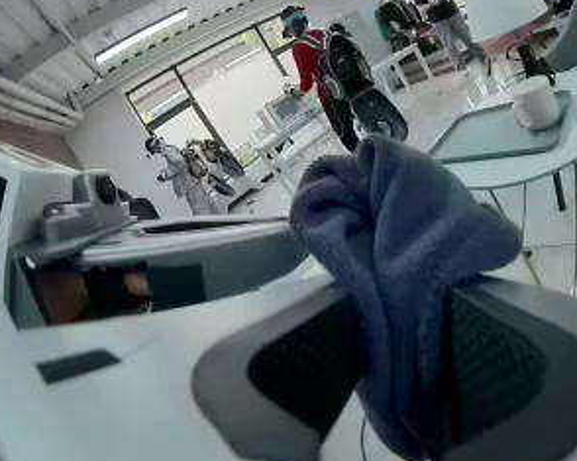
Operator: For this image, determine the depth of the cloth located at x=393, y=232. [metres] Return JSON.
Robot: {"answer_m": 0.10}
Operator: Report the depth value at the spot at pixel x=258, y=34. [metres] Return JSON.
Robot: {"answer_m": 4.35}
Operator: Find the distance between the spot at pixel x=572, y=242 and the camera. [metres] Return JSON.
Robot: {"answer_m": 0.80}
Operator: depth from camera for the spot at pixel x=305, y=110
[metres] Return JSON.
Robot: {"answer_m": 2.37}
Operator: Depth-wise, the spot at pixel x=224, y=263 or the spot at pixel x=187, y=34: which comes first? Return JSON.
Robot: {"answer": "spot at pixel x=224, y=263"}
Operator: Tell me the distance from the viewpoint to the spot at pixel x=163, y=30. [metres] Return JSON.
Robot: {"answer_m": 3.90}
Operator: what depth is the spot at pixel x=187, y=18 at
[metres] Return JSON.
Robot: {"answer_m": 3.81}
